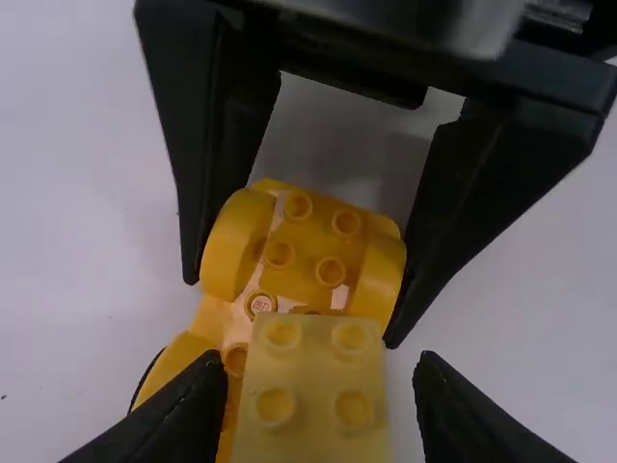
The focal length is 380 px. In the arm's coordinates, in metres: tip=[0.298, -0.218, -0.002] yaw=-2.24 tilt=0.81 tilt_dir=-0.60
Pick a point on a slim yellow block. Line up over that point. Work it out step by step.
Slim yellow block: pixel (313, 407)
Where the gripper would land: (318, 371)
Gap right in the picture ≈ -0.001 m
Gap up in the picture ≈ -0.007 m
Picture right, in the arm's axes = (cos(yaw), sin(yaw)) = (cos(-2.24), sin(-2.24)) = (-0.620, -0.784)
Picture up, in the arm's axes = (-sin(yaw), cos(yaw)) = (0.784, -0.620)
Move = gap right × picture right + gap up × picture up = -0.001 × (-0.620, -0.784) + (-0.007) × (0.784, -0.620) = (-0.005, 0.005) m
New position = tip + move = (0.298, -0.218) + (-0.005, 0.005) = (0.293, -0.213) m
Distance to move = √((-0.005)² + 0.005²) = 0.007 m
Lined up before the move (within 0.02 m)? 0.007 < 0.02, so yes
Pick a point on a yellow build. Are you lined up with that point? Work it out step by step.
Yellow build: pixel (290, 250)
Where the gripper would land: (318, 371)
Gap right in the picture ≈ -0.008 m
Gap up in the picture ≈ 0.034 m
Picture right, in the arm's axes = (cos(yaw), sin(yaw)) = (cos(-2.24), sin(-2.24)) = (-0.620, -0.784)
Picture up, in the arm's axes = (-sin(yaw), cos(yaw)) = (0.784, -0.620)
Move = gap right × picture right + gap up × picture up = -0.008 × (-0.620, -0.784) + 0.034 × (0.784, -0.620) = (0.032, -0.015) m
New position = tip + move = (0.298, -0.218) + (0.032, -0.015) = (0.330, -0.233) m
Distance to move = √(0.032² + (-0.015)²) = 0.035 m
Lined up (within 0.02 m)? 0.035 ≥ 0.02, so no
